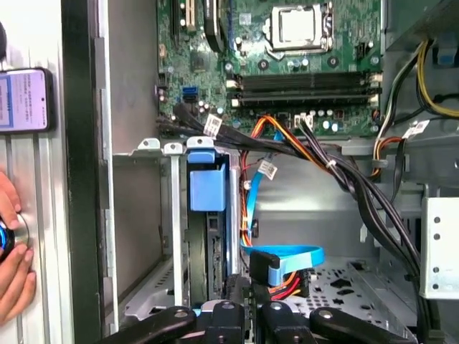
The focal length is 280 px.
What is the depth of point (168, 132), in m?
0.314
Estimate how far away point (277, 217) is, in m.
0.335
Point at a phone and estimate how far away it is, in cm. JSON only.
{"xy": [25, 100], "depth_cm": 34.8}
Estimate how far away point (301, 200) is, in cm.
33.2
